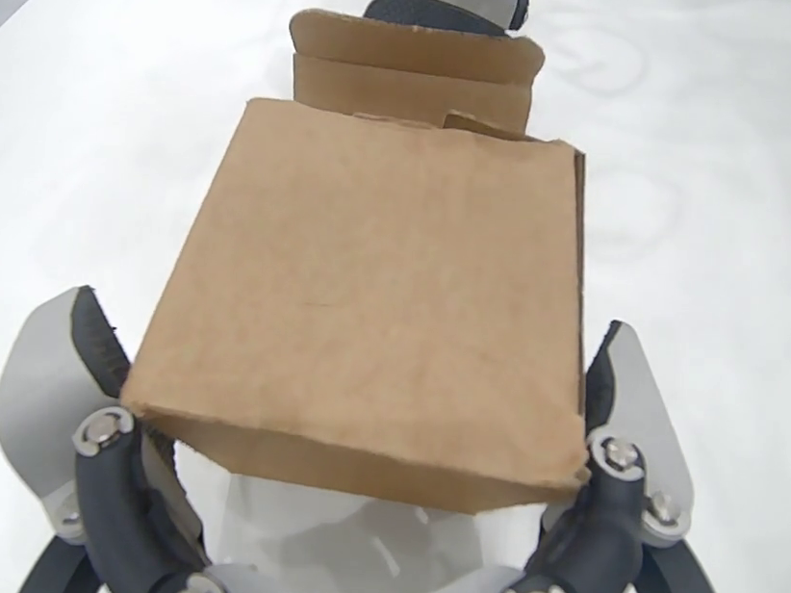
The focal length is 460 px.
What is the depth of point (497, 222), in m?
0.103
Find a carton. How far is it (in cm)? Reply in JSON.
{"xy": [369, 316], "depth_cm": 8.8}
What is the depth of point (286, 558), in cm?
13.8
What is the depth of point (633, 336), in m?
0.112
